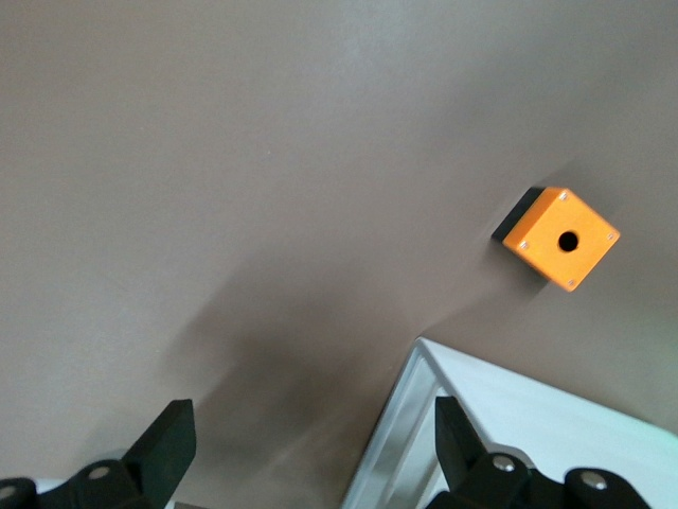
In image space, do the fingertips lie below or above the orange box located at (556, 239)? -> Below.
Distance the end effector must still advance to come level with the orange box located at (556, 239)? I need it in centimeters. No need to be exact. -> Approx. 24 centimeters.
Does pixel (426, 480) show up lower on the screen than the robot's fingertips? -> Yes.
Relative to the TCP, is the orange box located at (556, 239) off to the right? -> yes
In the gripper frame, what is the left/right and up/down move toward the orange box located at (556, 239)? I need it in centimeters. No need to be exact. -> Right: 22 centimeters, then up: 5 centimeters.
